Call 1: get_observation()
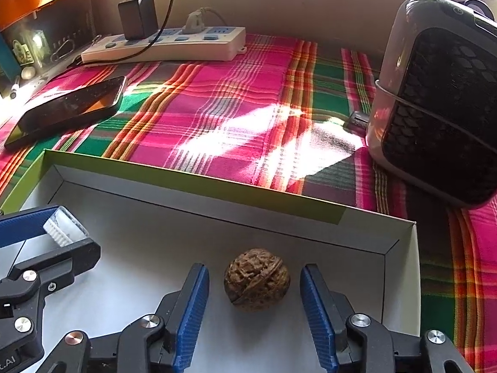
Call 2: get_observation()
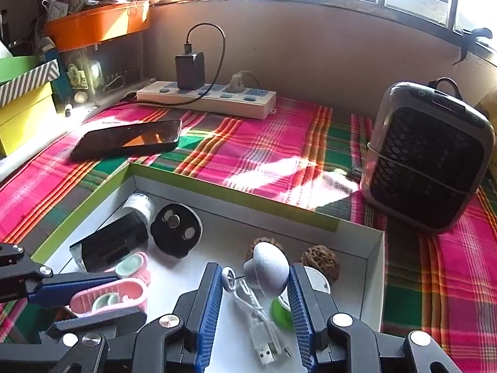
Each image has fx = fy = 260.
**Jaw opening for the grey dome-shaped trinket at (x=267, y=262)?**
About 1.9 centimetres.

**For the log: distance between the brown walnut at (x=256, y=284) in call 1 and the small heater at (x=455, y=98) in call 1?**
The distance is about 14.7 centimetres.

